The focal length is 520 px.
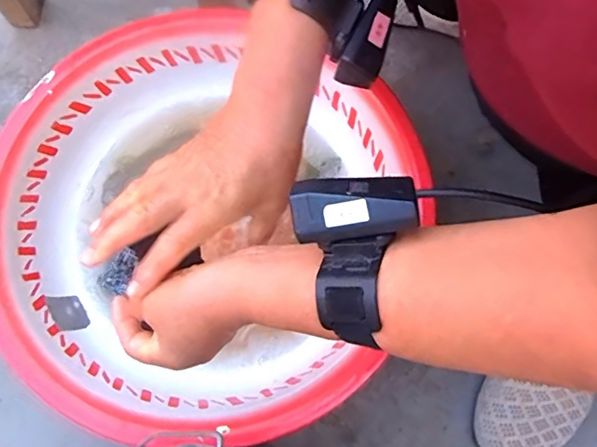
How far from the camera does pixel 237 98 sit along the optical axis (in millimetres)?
356

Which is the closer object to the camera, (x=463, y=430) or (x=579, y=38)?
(x=579, y=38)

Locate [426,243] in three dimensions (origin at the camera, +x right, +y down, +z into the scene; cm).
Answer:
(7.0, 1.1, 28.6)

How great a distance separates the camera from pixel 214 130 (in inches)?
14.29

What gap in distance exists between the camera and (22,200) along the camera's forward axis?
48.2 centimetres

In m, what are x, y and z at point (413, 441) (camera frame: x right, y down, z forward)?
(0.112, 0.212, 0.517)

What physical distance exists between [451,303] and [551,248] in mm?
53

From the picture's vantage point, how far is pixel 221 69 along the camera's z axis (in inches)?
22.59

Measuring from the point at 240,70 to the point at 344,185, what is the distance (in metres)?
0.12

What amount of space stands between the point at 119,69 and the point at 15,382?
13.21 inches

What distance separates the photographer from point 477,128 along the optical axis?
0.62m

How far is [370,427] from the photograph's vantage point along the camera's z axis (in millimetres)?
527

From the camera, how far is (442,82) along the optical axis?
0.63 m

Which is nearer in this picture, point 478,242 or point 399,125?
point 478,242

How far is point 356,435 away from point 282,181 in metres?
0.30

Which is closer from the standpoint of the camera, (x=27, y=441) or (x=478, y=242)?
(x=478, y=242)

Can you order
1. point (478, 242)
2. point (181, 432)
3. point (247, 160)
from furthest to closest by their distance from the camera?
1. point (181, 432)
2. point (247, 160)
3. point (478, 242)

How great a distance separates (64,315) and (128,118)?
0.22 m

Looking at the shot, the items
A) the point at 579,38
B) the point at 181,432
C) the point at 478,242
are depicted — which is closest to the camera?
the point at 579,38

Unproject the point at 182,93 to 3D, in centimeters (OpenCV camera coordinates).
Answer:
(-13.1, -14.7, 57.3)

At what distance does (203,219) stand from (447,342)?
0.17 m

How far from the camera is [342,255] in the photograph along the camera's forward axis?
301 millimetres

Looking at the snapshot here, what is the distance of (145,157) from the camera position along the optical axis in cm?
57.4
